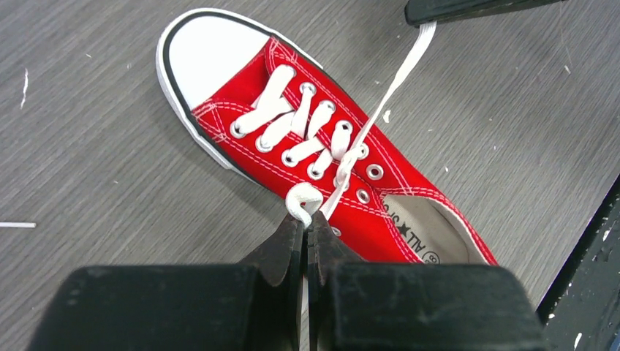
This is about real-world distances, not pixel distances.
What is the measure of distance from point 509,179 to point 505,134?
38 millimetres

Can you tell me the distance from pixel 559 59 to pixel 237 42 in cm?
28.7

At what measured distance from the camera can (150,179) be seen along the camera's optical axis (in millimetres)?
203

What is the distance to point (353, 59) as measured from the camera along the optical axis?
24.2 cm

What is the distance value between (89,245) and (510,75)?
1.125 feet

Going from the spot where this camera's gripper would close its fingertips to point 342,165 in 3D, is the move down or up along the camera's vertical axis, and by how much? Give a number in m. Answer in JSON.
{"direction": "up", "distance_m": 0.024}

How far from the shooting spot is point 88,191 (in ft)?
0.641

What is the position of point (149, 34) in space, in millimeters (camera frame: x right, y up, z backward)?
(-110, 97, -214)

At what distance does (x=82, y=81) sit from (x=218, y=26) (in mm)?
101

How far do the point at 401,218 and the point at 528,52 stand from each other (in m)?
0.214

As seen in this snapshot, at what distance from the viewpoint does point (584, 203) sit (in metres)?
0.268

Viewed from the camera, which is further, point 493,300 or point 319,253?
point 319,253

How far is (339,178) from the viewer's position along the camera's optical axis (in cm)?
17.4

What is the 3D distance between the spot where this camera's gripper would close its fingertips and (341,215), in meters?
0.030

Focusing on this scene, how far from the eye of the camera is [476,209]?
247 millimetres

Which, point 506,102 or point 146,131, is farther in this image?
point 506,102

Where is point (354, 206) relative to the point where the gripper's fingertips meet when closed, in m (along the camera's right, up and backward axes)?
(0.028, 0.002, -0.023)

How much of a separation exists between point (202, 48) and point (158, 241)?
0.121 meters

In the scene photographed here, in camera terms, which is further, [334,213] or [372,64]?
[372,64]

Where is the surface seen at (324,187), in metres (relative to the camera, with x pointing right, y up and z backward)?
(0.008, -0.006, -0.176)

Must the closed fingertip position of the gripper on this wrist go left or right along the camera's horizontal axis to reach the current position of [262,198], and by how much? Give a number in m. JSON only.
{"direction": "left", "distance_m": 0.029}

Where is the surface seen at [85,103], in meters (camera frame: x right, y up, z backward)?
(-0.144, 0.047, -0.201)

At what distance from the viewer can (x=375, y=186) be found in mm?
179

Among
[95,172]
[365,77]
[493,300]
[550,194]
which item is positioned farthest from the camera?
[550,194]

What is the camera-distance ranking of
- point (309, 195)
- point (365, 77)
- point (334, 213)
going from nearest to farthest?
point (309, 195) → point (334, 213) → point (365, 77)

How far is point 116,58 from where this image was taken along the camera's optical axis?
0.683 ft

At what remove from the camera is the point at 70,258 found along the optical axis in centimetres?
18.9
